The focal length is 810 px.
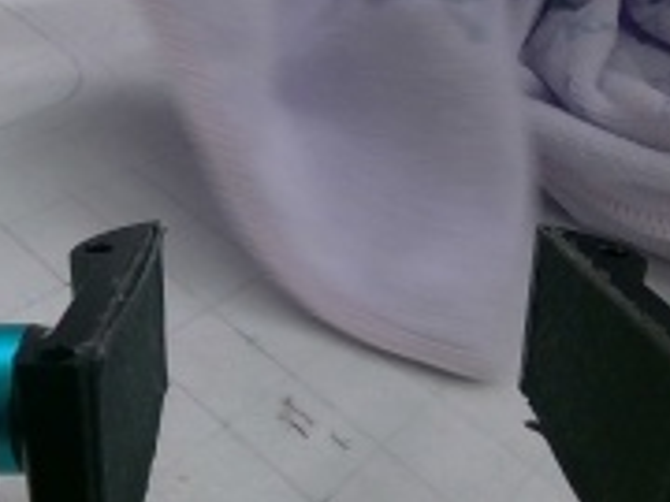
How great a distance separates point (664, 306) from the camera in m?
0.084

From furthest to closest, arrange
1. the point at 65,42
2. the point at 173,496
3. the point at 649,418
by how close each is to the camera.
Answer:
1. the point at 65,42
2. the point at 173,496
3. the point at 649,418

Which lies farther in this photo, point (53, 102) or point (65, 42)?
point (65, 42)

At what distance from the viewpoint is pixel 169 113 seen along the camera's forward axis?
0.753 ft

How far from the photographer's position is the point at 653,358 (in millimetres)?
78

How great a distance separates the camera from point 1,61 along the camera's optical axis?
230mm

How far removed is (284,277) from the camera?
0.578ft

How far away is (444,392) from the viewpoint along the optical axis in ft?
0.569

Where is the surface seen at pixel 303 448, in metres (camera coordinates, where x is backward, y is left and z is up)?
(-0.153, 0.006, -0.037)

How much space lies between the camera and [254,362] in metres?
0.166

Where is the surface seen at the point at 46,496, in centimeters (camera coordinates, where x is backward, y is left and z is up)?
(-7.0, 2.6, -2.2)

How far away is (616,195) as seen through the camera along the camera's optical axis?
214 millimetres

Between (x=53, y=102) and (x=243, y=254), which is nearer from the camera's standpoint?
(x=243, y=254)

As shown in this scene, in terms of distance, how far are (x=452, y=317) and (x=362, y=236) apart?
0.089 ft

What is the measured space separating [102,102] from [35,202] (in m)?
0.050

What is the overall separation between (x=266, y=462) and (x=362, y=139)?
8.1cm

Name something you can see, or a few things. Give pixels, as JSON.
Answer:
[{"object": "towel", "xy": [601, 46]}]

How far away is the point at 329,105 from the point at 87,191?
6.3 centimetres
